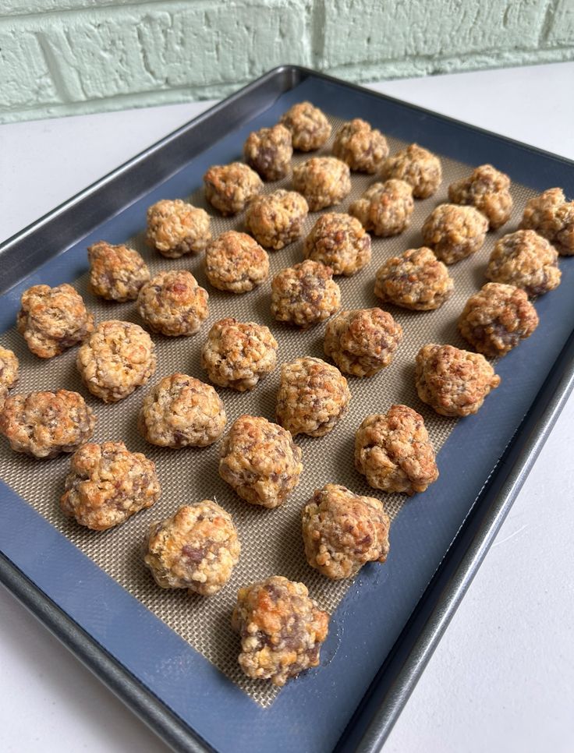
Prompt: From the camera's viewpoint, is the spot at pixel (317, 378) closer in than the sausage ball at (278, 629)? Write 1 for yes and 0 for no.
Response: 0

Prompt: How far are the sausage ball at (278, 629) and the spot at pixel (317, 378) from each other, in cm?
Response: ~10.7 cm

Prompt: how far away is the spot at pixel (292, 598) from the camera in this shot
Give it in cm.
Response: ~30.0 cm

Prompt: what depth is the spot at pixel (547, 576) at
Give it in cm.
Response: ~33.6 cm

